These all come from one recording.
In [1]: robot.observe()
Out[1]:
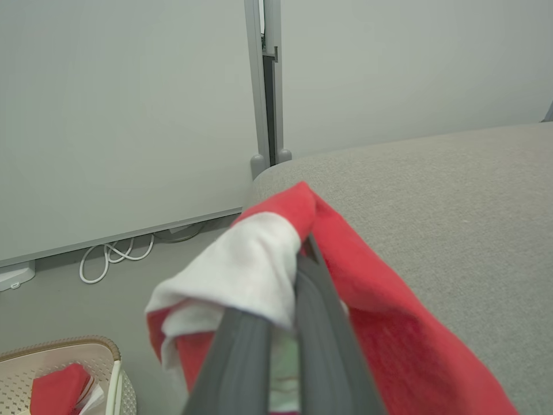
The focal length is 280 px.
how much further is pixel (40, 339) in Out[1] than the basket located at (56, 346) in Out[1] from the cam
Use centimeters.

17.3 centimetres

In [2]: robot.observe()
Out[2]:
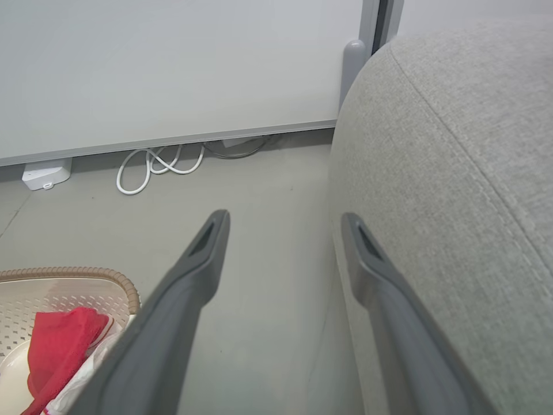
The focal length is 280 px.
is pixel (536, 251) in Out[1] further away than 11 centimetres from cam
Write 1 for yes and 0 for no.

1

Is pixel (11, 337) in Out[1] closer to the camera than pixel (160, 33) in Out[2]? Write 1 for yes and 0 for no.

0

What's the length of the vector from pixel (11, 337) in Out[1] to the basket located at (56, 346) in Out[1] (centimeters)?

31.8 centimetres

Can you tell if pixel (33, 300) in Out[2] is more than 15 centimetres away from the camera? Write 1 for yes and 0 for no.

1

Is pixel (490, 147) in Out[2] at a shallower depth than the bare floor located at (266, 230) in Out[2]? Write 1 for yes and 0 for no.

1

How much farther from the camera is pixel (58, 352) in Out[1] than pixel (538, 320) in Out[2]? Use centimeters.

36.5 centimetres

